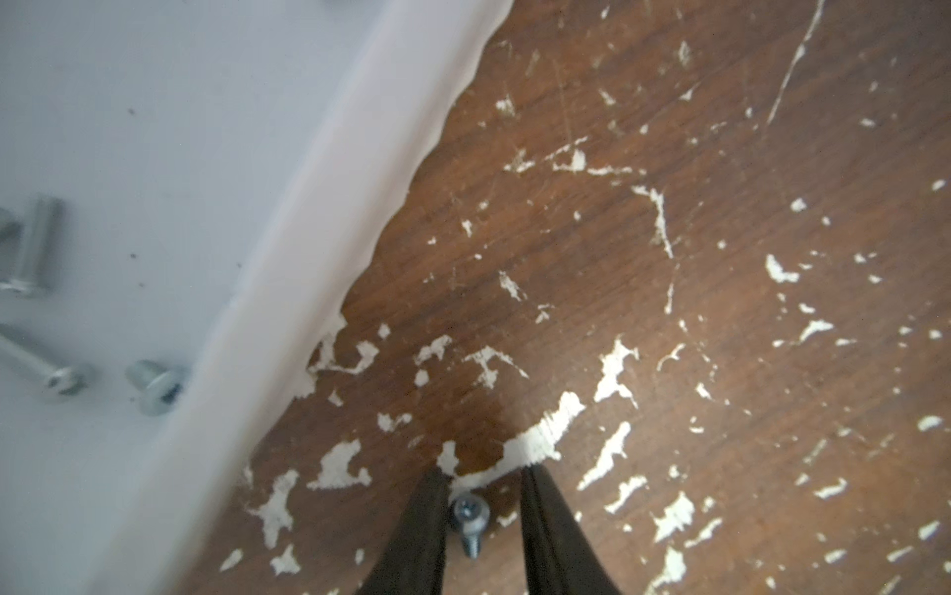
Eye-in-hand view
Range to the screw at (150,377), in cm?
Maybe 8.1cm.
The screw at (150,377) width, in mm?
About 12mm.
